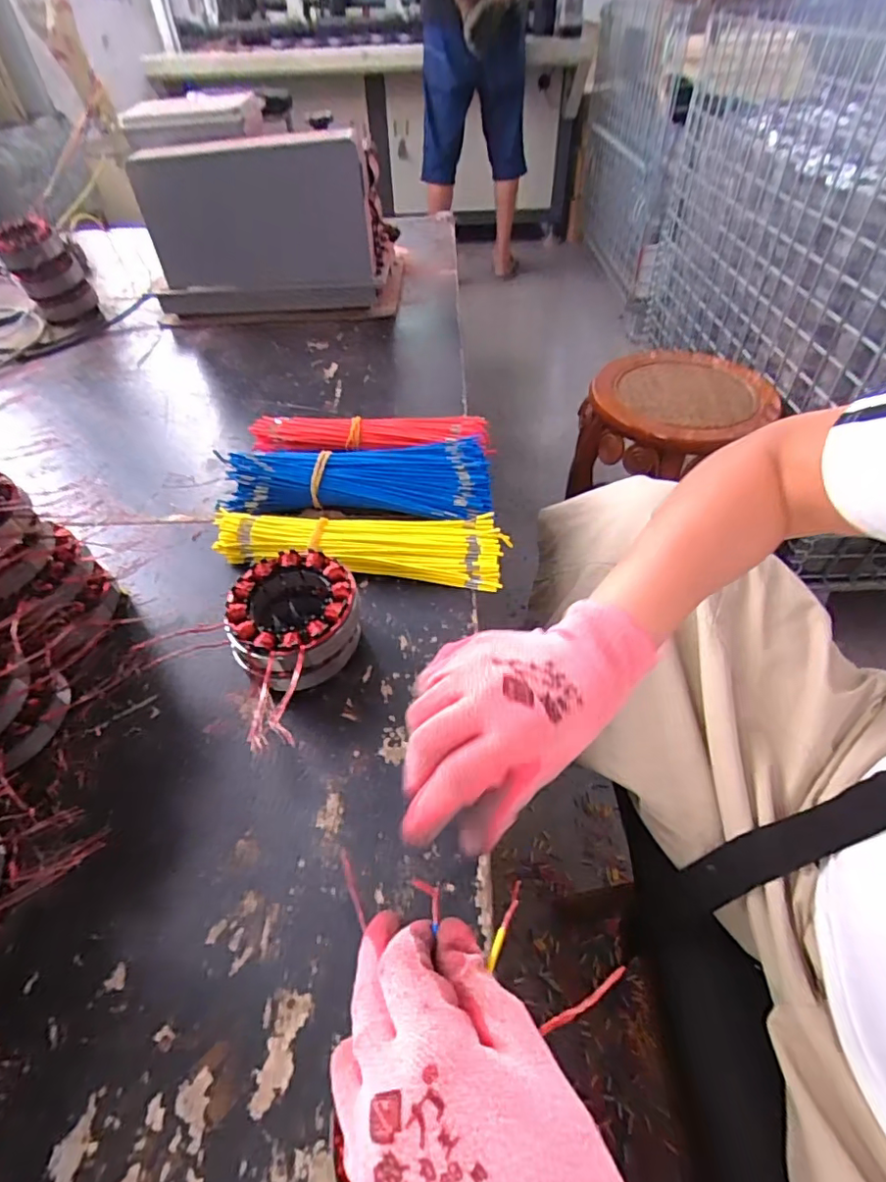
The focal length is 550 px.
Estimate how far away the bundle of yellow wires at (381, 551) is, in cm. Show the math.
Edge pixels: (215, 515), (510, 547)
Physical span ≈ 25.6 cm
Apparent span = sqrt((510 - 215)^2 + (547 - 515)^2) = 297 px
Distance = focal length * physical span / apparent span = 550 * 25.6 / 297 = 47.4 cm
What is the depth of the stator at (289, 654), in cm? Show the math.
Edge pixels: (289, 550), (289, 742)
Physical span ≈ 13.6 cm
Apparent span = 742 - 550 = 192 px
Distance = focal length * physical span / apparent span = 550 * 13.6 / 192 = 39.0 cm
